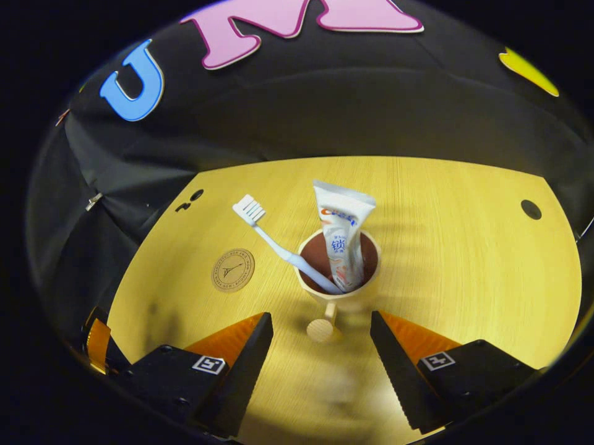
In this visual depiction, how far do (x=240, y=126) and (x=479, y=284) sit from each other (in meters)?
0.559

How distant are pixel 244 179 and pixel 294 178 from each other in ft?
0.533

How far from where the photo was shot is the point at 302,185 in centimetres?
41.3

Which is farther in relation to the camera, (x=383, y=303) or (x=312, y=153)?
(x=312, y=153)

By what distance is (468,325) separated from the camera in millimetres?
136

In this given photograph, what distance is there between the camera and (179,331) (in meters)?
0.265

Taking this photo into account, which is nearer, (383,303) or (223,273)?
(383,303)

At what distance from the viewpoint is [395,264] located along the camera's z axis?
0.766 ft

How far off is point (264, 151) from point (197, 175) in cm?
37.9

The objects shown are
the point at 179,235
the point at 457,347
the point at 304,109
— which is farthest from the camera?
the point at 179,235

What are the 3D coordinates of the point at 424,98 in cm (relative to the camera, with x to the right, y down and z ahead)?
(19.9, -23.5, 21.1)

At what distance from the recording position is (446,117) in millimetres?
224

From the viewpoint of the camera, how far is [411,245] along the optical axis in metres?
0.242

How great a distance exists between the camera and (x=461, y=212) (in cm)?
23.8

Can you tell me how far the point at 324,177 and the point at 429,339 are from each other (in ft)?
1.235

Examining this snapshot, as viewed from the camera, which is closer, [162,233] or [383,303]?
[383,303]

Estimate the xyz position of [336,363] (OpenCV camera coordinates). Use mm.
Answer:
(41, 187, 172)

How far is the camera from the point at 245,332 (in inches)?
4.23

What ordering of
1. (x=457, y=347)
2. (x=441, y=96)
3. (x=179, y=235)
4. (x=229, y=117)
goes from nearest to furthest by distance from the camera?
(x=457, y=347) → (x=441, y=96) → (x=229, y=117) → (x=179, y=235)

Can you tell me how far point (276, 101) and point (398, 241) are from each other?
0.349m

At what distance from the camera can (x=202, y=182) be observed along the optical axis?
627mm

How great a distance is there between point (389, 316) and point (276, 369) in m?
0.180

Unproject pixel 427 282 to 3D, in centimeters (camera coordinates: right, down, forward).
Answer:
(16.1, 8.6, 19.9)
